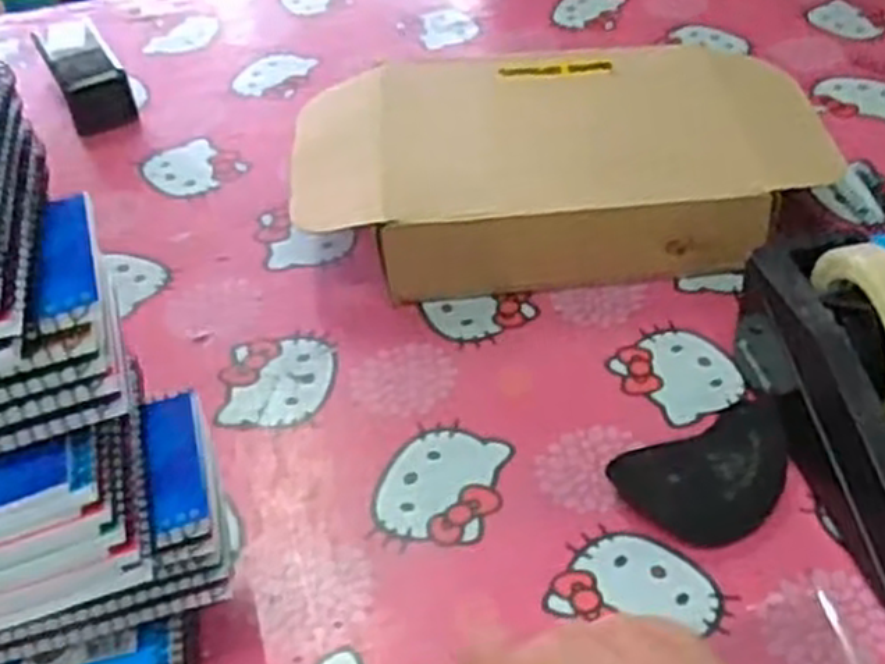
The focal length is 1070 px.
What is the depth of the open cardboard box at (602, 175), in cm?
79.6
